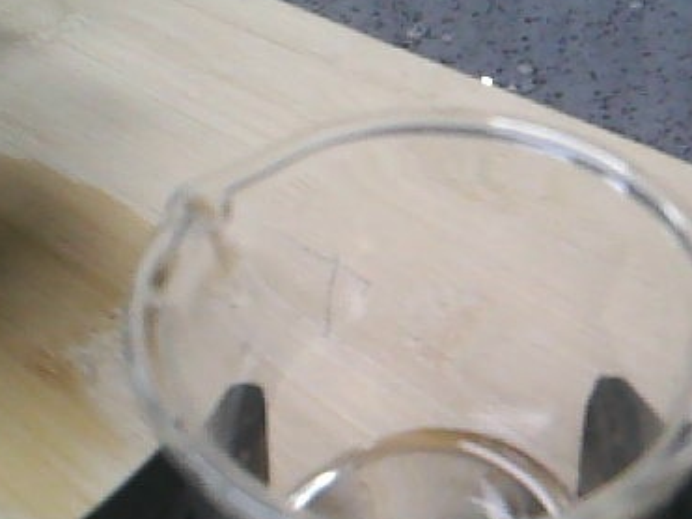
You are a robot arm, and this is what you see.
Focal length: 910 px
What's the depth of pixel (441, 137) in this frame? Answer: 20.0 cm
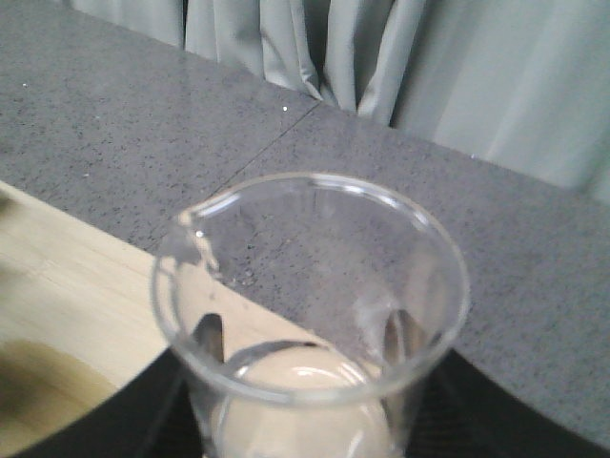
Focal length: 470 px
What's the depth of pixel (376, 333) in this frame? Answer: 10.5 cm
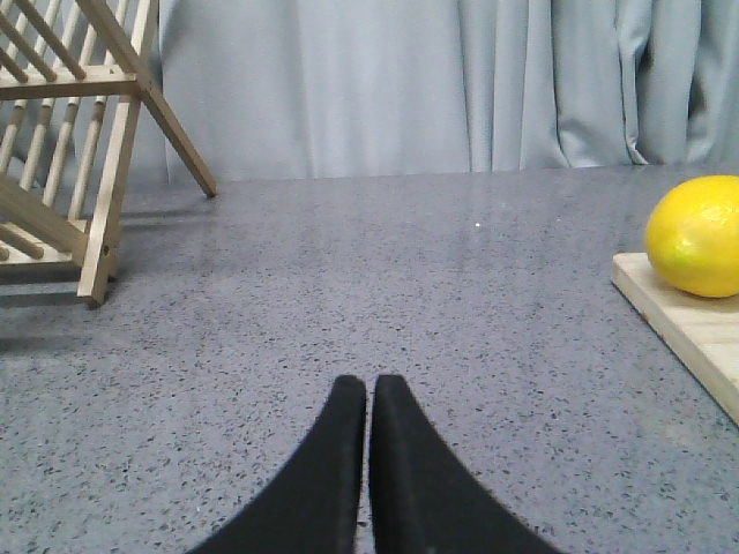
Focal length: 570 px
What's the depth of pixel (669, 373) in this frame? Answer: 28.4 cm
